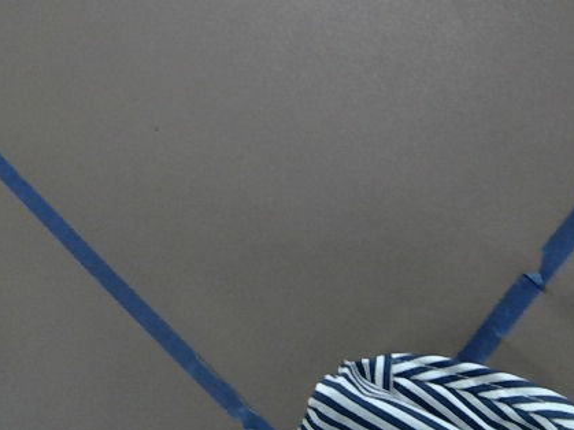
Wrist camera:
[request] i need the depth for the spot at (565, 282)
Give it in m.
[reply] About 0.246 m.
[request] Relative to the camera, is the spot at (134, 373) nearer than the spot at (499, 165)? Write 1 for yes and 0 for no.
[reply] 0
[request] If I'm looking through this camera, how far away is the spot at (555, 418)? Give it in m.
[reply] About 0.229 m.
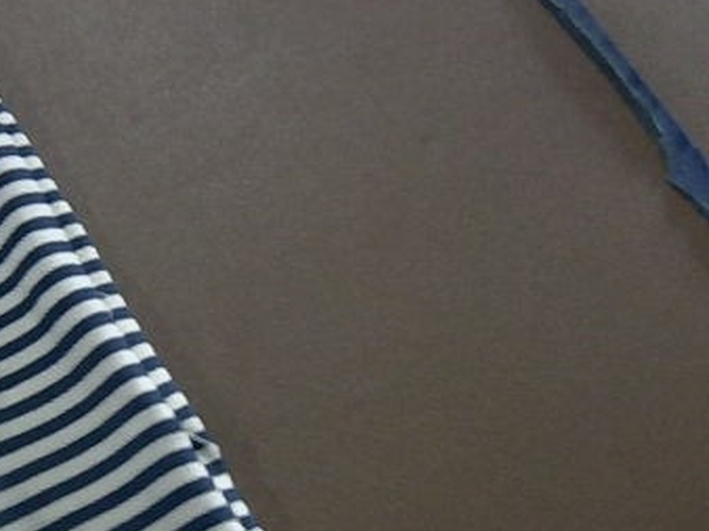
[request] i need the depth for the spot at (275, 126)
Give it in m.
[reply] About 0.218 m.
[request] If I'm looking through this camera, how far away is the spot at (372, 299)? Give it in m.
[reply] About 0.204 m.
